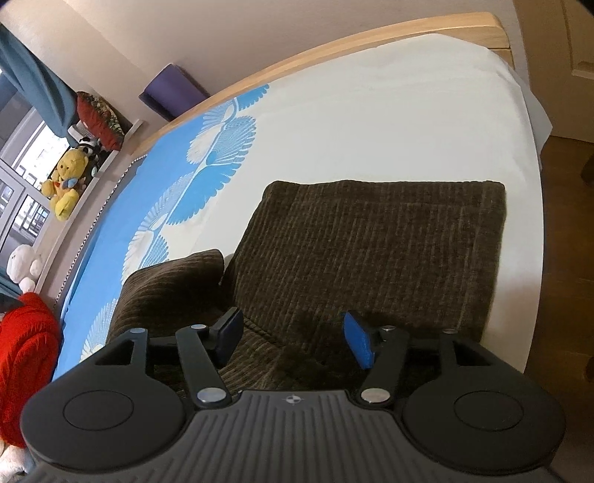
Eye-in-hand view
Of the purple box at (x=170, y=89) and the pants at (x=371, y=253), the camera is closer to the pants.
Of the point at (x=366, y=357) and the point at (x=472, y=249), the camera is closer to the point at (x=366, y=357).
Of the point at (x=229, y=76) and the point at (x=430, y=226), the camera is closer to the point at (x=430, y=226).
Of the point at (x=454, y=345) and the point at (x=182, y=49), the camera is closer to the point at (x=454, y=345).
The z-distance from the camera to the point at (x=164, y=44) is 36 in.
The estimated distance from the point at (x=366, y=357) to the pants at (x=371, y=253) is 5 in.
